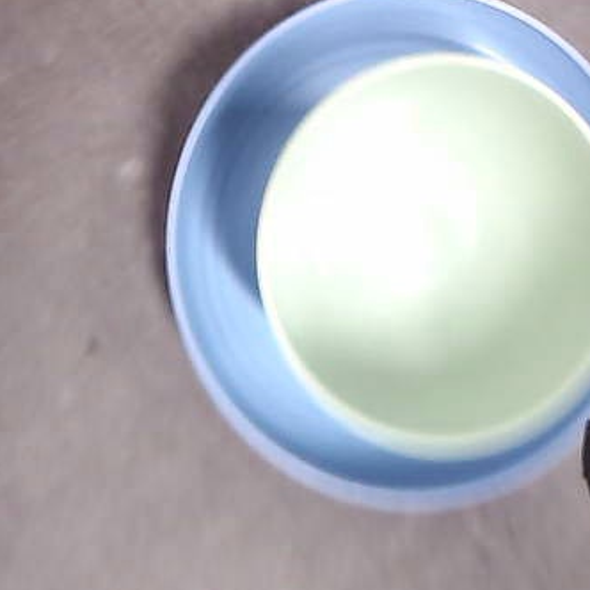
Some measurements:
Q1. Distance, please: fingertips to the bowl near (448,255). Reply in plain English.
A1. 22cm from the fingertips.

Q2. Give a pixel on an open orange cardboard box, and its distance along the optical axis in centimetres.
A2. I can't spot any open orange cardboard box.

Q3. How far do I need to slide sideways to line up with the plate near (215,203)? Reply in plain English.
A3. Estimate: 3cm left.

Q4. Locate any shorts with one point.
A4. I can't see the shorts here.

